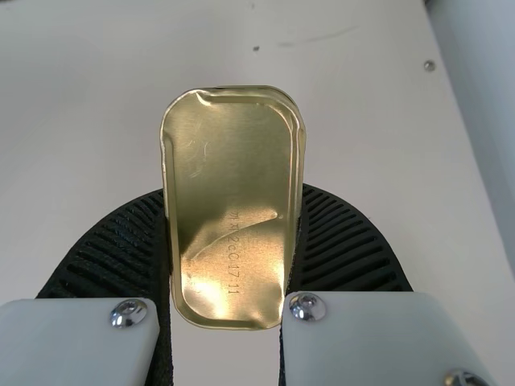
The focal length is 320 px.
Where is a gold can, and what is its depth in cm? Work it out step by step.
Location: (233, 141)
Edge pixels: (232, 87), (232, 328)
Span in pixels = 328 - 87 = 241 px
Physical span ~ 8.2 cm
Distance = focal length * physical span / span in pixels = 320 * 8.2 / 241 = 10.9 cm
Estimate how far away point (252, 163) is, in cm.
10.1
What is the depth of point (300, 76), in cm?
36.9
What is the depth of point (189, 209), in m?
0.104
